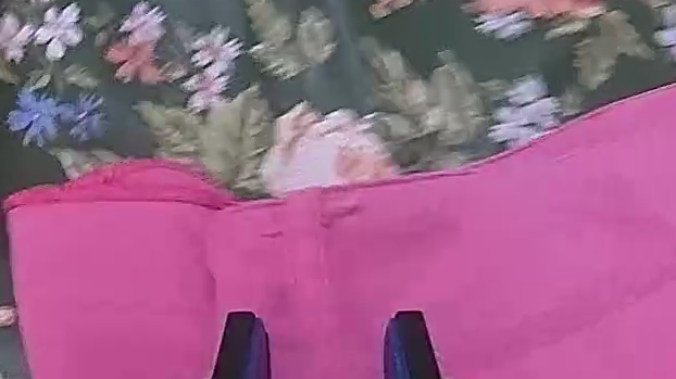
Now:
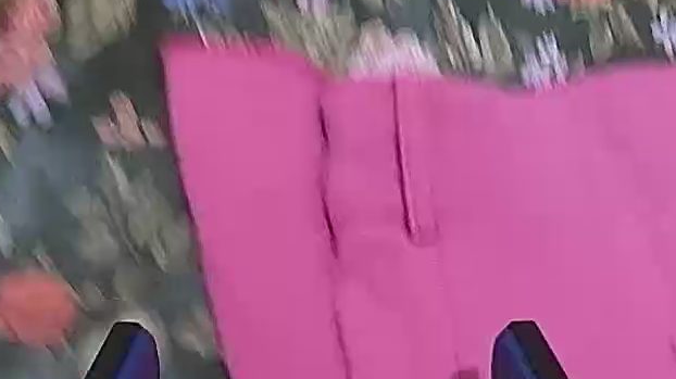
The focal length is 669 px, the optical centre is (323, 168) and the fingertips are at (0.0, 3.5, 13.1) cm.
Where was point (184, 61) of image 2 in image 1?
[26, 216]
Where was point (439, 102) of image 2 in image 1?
[353, 217]
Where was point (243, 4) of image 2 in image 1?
[117, 111]
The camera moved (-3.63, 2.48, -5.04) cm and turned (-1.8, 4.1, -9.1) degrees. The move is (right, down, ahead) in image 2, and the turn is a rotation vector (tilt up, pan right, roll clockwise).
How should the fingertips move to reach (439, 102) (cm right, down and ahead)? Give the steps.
Same point in image 1: (353, 217)
Lens distortion: small
Corrected for the turn = (353, 217) rotated by (1.8, -4.1, 9.1) degrees = (299, 196)
Shift in x = 299 - 439 = -140 px
Pixels from centre = 299 - 323 = -24 px
Depth = (focal length * move right - pixels from centre * move ahead) / shift = (669 * (-3.63) - (-24) * (-5.04)) / (-140) = (-2428.47 - 120.96) / (-140) = -2549.43 / (-140) = 18.2 cm
Right of the camera = (x - centre x) * depth / focal length = (439 - 323) * 18.2 / 669 = 3.2 cm
Down from the camera = (y - centre y) * depth / focal length = (102 - 168) * 18.2 / 669 = -1.8 cm
From the fingertips = (right, down, depth) - fingertips = (3.2, -1.8, 18.2) - (0.0, 3.5, 13.1) = (3.2, -5.3, 5.1) cm
Is that point where the fingertips would close? no
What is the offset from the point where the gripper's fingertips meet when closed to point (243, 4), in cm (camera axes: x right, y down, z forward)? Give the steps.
Same point in image 1: (117, 111)
Lens distortion: small
Corrected for the turn = (117, 111) rotated by (1.8, -4.1, 9.1) degrees = (76, 51)
Shift in x = 76 - 243 = -167 px
Pixels from centre = 76 - 323 = -247 px
Depth = (focal length * move right - pixels from centre * move ahead) / shift = (669 * (-3.63) - (-247) * (-5.04)) / (-167) = (-2428.47 - 1244.88) / (-167) = -3673.35 / (-167) = 22.0 cm
Right of the camera = (x - centre x) * depth / focal length = (243 - 323) * 22.0 / 669 = -2.6 cm
Down from the camera = (y - centre y) * depth / focal length = (4 - 168) * 22.0 / 669 = -5.4 cm
From the fingertips = (right, down, depth) - fingertips = (-2.6, -5.4, 22.0) - (0.0, 3.5, 13.1) = (-2.6, -8.9, 8.9) cm
Is that point where the fingertips would close? no
